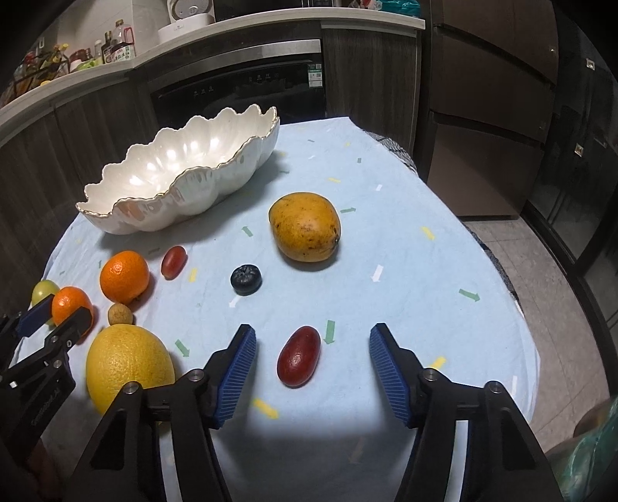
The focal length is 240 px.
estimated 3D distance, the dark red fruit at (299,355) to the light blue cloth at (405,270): 93mm
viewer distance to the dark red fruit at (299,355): 111mm
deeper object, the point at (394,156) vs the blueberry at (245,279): the point at (394,156)
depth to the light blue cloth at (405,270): 156mm
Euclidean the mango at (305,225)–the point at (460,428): 150mm
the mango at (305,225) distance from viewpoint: 148mm
